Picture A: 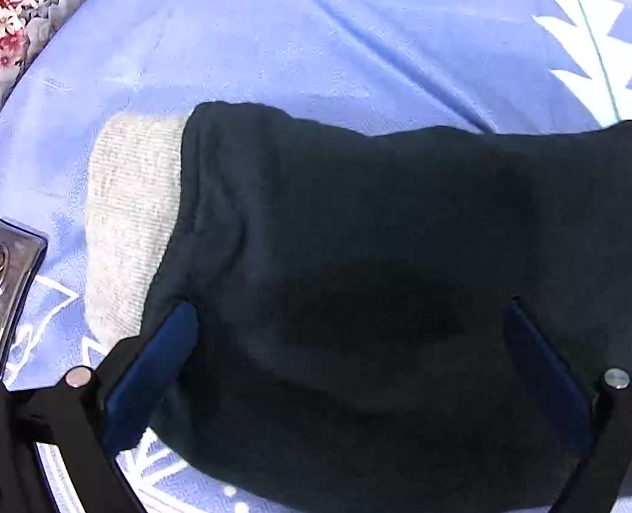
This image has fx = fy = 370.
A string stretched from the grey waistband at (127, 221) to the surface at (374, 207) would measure 8.2 cm.
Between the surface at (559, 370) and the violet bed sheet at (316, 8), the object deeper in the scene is the violet bed sheet at (316, 8).
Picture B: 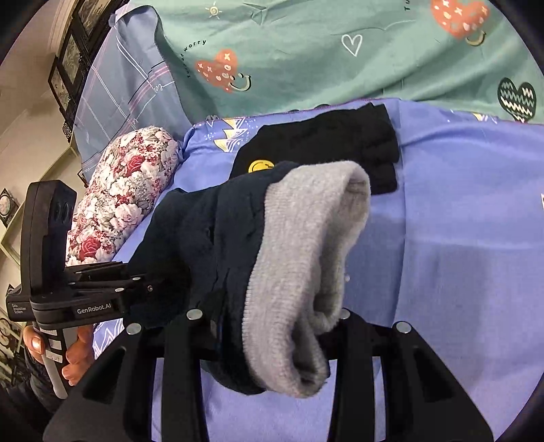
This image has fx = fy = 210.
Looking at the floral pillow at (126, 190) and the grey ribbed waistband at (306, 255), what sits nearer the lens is the grey ribbed waistband.
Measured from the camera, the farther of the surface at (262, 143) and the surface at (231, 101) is the surface at (231, 101).
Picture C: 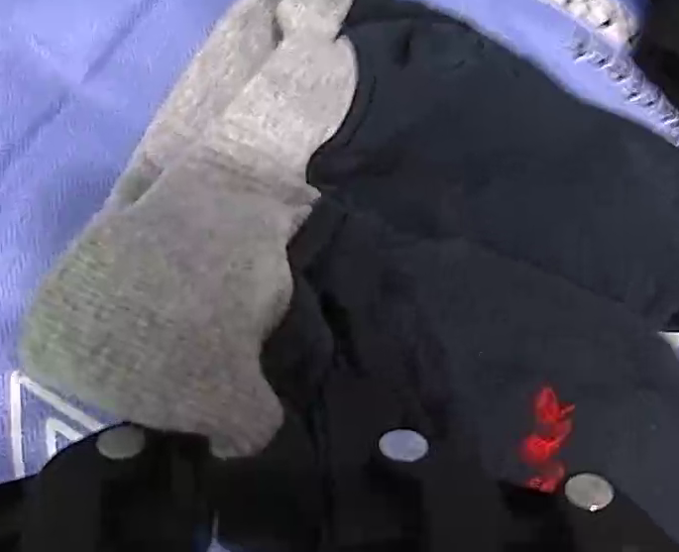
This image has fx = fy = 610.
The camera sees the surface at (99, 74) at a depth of 20.6 cm.
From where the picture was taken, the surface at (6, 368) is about 16.6 cm away.
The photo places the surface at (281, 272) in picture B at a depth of 7.9 cm.
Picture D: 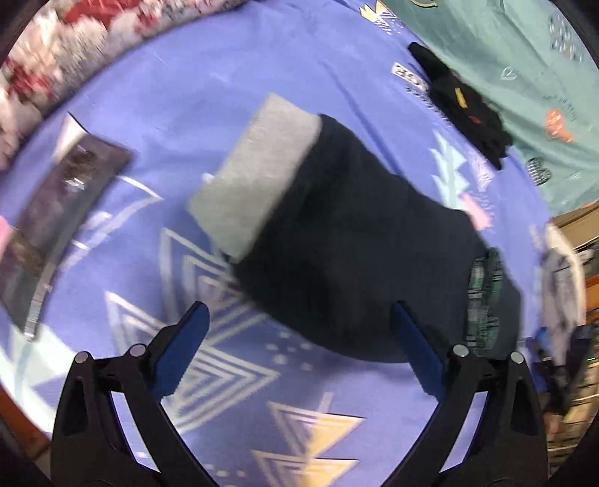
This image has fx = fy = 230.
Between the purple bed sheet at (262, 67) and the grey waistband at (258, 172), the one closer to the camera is the grey waistband.
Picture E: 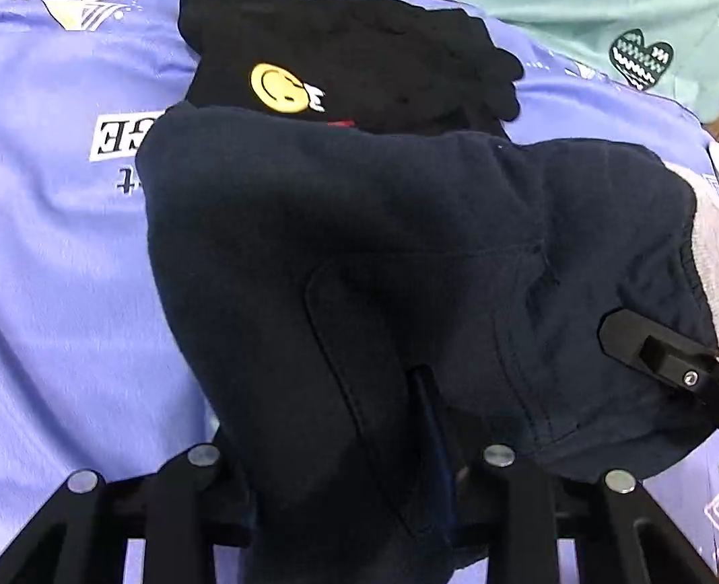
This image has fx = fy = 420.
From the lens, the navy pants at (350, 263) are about 11.1 cm away.
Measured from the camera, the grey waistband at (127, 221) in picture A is 11.7 cm away.
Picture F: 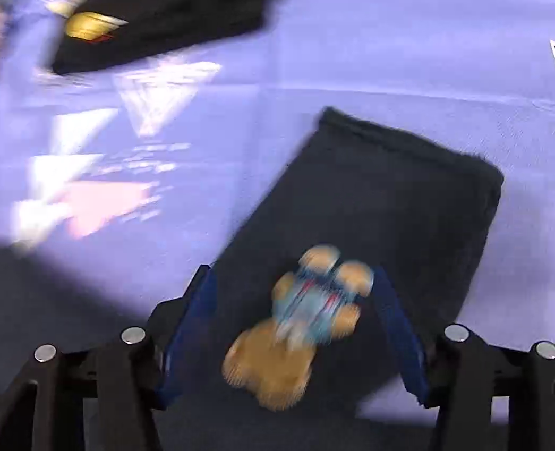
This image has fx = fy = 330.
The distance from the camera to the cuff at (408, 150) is 17.2 cm.
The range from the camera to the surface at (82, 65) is 26.4 cm.
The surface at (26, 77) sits 31.1 cm from the camera.
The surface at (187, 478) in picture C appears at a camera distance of 8.5 cm.
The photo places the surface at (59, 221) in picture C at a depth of 18.7 cm.
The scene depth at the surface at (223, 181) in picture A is 11.5 cm.
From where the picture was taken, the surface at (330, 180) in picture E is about 10.6 cm away.
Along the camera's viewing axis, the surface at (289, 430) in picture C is 11.1 cm out.
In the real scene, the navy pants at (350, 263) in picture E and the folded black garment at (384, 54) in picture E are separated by 24.0 cm, point to point.
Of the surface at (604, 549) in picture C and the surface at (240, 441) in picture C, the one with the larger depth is the surface at (240, 441) in picture C.
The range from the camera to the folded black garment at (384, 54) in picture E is 27.7 cm.
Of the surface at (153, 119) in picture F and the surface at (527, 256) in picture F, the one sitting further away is the surface at (153, 119) in picture F.
